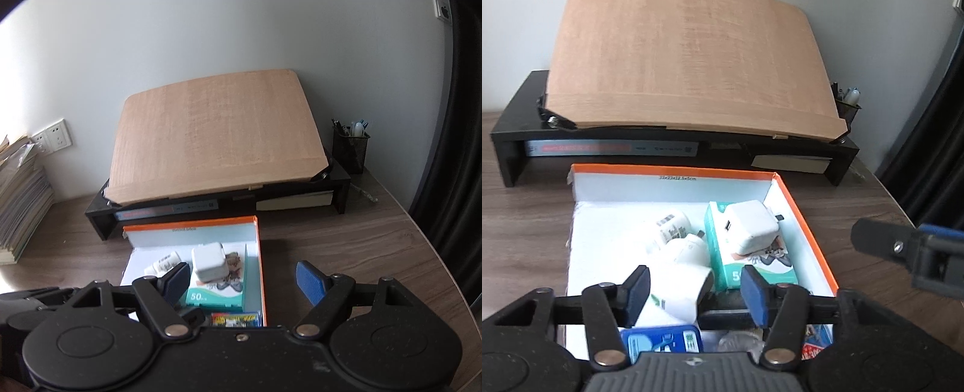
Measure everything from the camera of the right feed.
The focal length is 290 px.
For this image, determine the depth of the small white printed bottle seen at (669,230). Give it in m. The camera is 0.247 meters from the small white printed bottle seen at (669,230).
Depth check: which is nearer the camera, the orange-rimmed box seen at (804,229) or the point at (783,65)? The nearer one is the orange-rimmed box seen at (804,229).
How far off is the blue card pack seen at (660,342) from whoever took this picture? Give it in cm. Its depth is about 17.2 centimeters.
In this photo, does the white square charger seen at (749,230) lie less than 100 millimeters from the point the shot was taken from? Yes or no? No.
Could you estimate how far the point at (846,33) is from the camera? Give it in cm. About 48.8 centimeters from the camera.
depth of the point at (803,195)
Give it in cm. Roughly 40.2 centimeters from the viewpoint.
